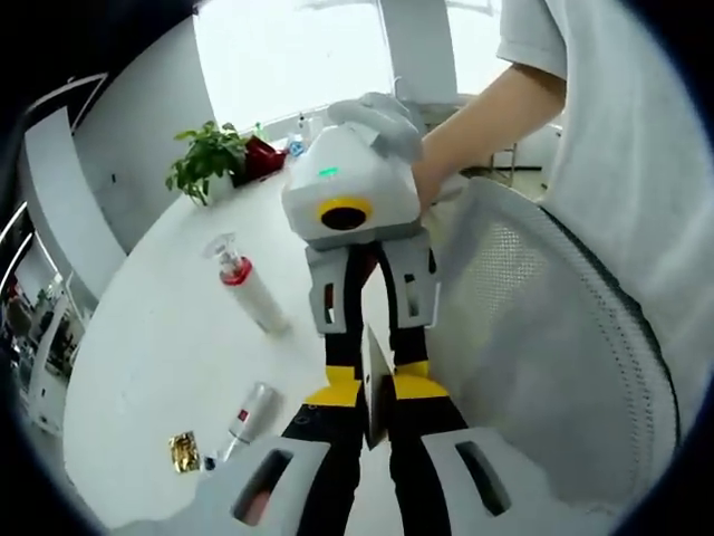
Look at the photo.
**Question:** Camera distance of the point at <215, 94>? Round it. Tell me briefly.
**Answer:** Roughly 60 inches.

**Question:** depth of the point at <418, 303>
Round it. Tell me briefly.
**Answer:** Somewhere near 6 inches.

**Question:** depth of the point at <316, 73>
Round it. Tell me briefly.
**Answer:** Around 64 inches.

